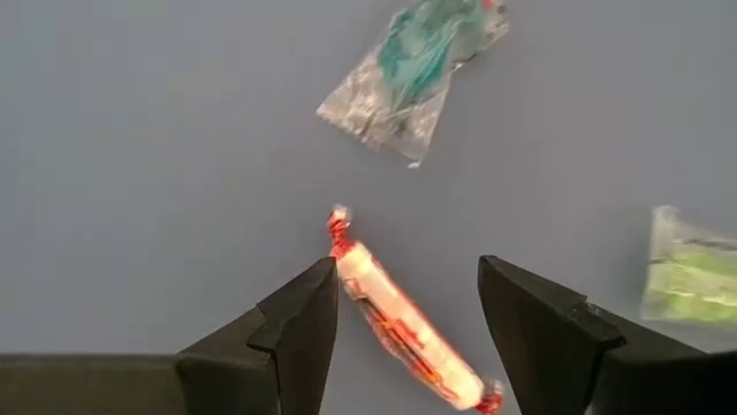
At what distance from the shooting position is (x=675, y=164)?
13.4 centimetres

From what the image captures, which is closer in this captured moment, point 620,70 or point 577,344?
point 577,344

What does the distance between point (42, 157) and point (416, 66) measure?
118mm

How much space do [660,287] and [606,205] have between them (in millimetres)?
31

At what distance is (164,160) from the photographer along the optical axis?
116mm

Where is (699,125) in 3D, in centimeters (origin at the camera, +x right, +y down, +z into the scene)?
(12.0, -3.1, 13.5)

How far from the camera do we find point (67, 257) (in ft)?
0.37

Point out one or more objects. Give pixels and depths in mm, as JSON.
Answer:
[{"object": "pink-white stick", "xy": [403, 329], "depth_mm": 115}]

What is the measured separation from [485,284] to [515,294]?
1.7cm

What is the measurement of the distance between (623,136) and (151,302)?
16.8cm

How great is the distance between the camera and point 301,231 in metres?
0.12

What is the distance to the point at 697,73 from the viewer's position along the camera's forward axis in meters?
0.14

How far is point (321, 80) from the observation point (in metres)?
0.12

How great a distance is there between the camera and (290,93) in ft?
0.39

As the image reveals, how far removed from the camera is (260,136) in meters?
0.12

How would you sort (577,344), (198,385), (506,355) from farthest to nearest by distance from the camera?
(506,355) → (577,344) → (198,385)

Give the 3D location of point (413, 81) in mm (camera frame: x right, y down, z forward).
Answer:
(13, -40, 116)

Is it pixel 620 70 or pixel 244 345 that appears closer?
pixel 244 345
